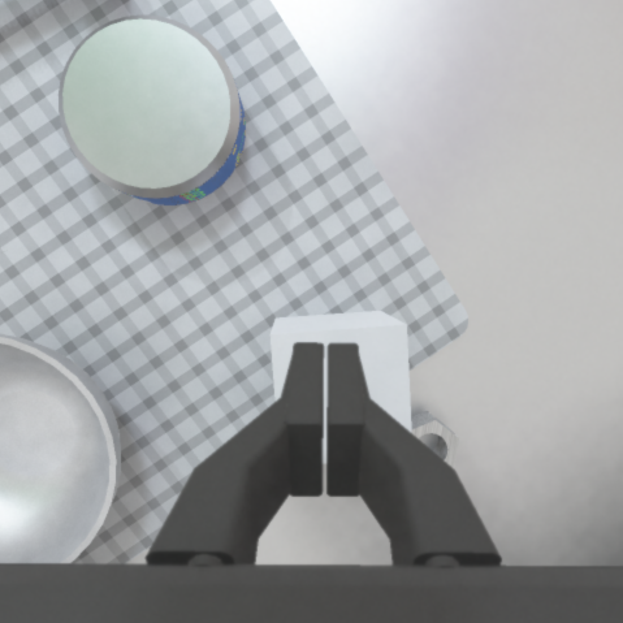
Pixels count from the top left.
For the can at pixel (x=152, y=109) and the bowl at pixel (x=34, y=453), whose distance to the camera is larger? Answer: bowl
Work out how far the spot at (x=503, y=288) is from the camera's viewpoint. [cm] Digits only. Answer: 26
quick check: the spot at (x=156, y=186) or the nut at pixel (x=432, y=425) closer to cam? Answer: spot at (x=156, y=186)
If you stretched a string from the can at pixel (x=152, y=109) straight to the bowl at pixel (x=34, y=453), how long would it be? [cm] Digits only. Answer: 20
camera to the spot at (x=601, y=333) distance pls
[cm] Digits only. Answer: 27
